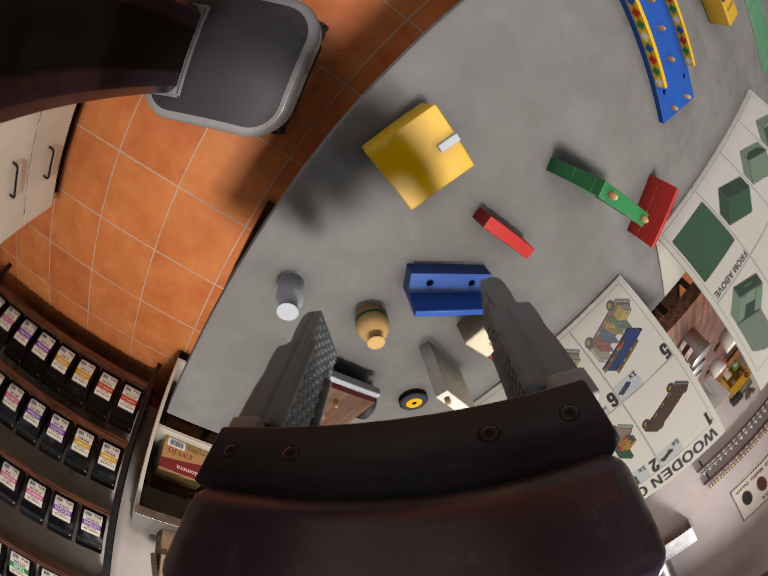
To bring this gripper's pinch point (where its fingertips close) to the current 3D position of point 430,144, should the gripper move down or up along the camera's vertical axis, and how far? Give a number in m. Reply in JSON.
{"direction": "up", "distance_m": 0.110}

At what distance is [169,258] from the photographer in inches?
42.22

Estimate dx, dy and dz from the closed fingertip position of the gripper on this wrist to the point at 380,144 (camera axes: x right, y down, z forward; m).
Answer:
(-0.012, -0.107, 0.028)

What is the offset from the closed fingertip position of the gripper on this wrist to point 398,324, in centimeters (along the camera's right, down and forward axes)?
(0.5, 2.2, 16.5)

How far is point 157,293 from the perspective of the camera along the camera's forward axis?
1.149 m

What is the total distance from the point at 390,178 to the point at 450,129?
5.3cm

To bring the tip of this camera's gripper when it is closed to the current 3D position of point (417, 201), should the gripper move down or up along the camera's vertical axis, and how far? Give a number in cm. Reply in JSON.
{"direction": "up", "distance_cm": 7.6}

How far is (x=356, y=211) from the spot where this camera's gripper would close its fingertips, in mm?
121

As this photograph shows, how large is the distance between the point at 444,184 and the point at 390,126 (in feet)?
0.188

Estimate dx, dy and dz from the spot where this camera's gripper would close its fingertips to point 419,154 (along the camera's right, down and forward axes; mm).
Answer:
(13, -104, 35)

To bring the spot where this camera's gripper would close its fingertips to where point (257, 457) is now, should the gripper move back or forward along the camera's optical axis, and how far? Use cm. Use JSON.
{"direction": "back", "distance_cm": 9.3}

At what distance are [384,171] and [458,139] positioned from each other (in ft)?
0.176

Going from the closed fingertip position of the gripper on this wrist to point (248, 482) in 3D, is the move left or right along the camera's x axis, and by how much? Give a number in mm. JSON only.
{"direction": "left", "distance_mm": 40}

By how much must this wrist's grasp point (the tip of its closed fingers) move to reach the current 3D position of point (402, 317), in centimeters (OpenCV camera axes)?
(0.9, 1.4, 16.0)

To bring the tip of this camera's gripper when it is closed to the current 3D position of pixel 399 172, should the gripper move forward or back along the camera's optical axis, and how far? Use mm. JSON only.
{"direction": "forward", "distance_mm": 41}

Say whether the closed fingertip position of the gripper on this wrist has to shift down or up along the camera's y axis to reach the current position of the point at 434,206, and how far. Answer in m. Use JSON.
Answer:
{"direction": "up", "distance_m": 0.084}

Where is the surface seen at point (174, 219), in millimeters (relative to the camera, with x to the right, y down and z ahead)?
(-822, -269, 987)

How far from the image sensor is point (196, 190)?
37.30 inches

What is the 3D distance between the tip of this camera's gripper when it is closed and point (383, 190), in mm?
123

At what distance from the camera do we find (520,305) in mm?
110
